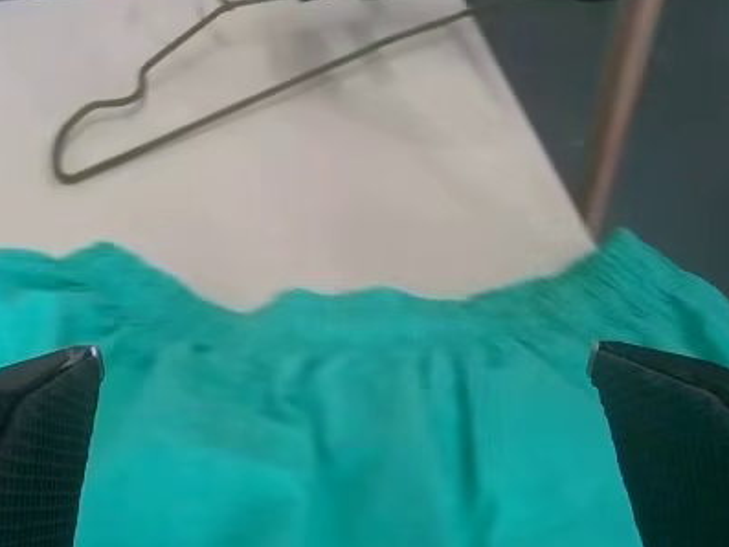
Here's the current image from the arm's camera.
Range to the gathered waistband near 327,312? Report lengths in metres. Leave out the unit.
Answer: 0.249
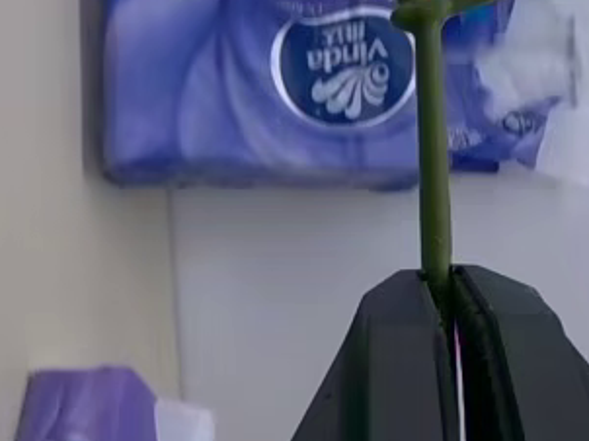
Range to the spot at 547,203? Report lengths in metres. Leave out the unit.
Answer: 0.682
